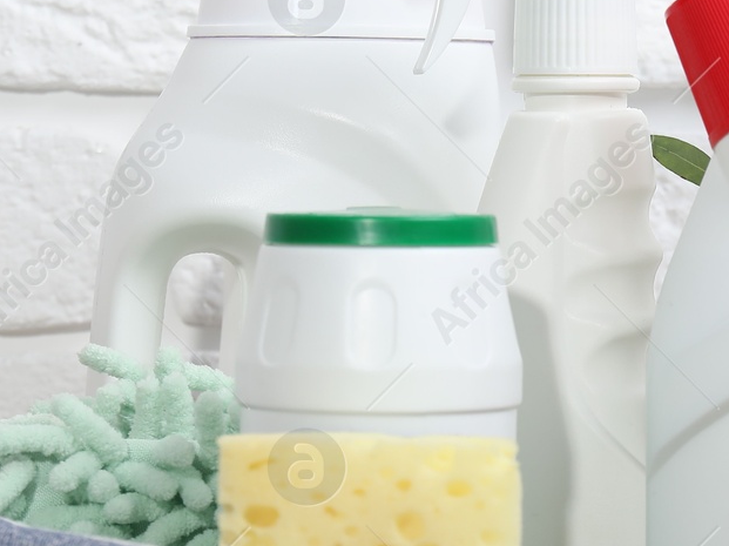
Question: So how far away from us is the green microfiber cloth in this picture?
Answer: roughly 62.4 centimeters

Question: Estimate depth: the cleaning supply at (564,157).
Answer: roughly 64.8 centimeters

